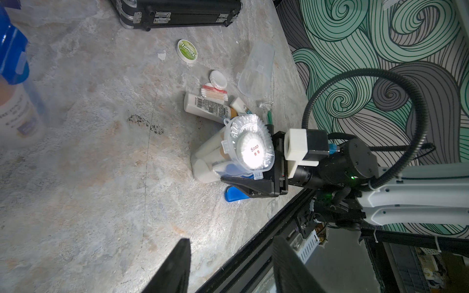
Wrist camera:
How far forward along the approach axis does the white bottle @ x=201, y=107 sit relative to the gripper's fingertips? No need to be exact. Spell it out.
twenty-six centimetres

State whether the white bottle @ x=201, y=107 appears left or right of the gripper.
left

